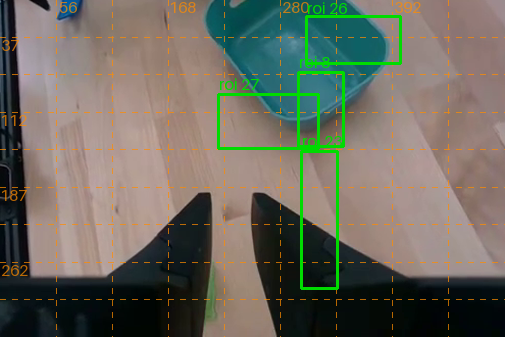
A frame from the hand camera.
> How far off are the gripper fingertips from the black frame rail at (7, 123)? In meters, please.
Measured from the fingertips, the black frame rail at (7, 123) is 0.436 metres away.
